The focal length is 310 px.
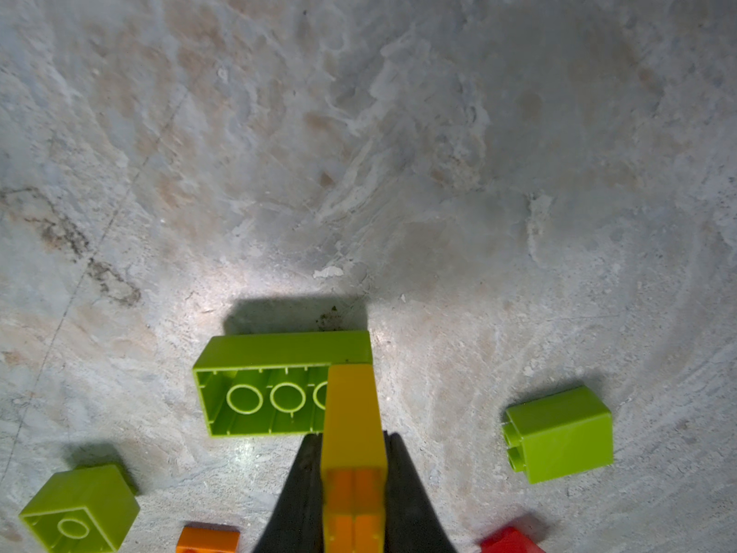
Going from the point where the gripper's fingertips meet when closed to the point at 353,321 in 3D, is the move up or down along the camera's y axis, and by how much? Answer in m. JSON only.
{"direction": "up", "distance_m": 0.032}

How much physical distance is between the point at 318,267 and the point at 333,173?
0.033 metres

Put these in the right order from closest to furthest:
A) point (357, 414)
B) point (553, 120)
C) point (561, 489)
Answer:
point (357, 414), point (553, 120), point (561, 489)

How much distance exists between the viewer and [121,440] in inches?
5.61

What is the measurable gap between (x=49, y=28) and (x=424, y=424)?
0.196 metres

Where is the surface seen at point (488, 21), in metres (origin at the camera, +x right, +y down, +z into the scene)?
(0.036, -0.072, 0.096)

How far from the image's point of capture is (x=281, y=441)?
0.152 metres

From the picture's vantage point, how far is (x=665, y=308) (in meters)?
0.145

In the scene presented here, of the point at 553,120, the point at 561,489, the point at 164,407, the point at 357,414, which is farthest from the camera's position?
the point at 561,489

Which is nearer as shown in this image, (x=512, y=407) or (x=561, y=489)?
(x=512, y=407)

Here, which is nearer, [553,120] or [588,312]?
[553,120]

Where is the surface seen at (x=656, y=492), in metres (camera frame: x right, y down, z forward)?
(0.170, 0.120, 0.198)

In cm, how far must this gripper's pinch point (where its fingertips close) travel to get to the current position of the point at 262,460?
8.6

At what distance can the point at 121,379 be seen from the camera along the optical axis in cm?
12.9

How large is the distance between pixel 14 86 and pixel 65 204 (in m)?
0.033

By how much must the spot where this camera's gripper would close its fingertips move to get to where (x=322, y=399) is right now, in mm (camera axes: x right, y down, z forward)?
(-11, -8, 17)

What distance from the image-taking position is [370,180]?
110 millimetres

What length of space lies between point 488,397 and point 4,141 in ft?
0.684

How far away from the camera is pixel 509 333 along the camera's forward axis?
0.142 meters

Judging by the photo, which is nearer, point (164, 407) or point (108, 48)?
point (108, 48)

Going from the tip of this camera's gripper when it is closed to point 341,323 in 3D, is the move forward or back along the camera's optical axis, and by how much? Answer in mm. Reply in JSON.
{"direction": "forward", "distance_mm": 35}

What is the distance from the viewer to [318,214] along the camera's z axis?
0.112 meters

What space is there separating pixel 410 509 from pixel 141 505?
0.176m

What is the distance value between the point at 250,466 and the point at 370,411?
0.111 metres

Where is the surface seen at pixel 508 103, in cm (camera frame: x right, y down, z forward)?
(4.6, -5.3, 10.6)

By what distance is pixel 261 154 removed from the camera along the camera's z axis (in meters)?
0.102

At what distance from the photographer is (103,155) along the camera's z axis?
9.6cm
